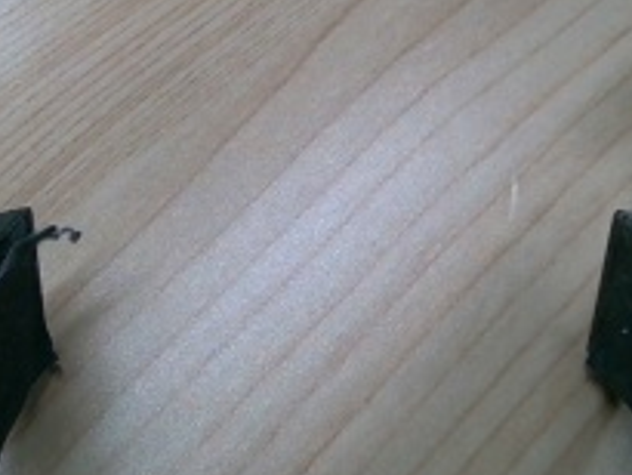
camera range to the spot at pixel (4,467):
0.09 m.
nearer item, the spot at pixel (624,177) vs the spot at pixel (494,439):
The spot at pixel (494,439).
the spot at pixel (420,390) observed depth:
0.10 m.
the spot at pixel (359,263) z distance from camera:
0.11 m.
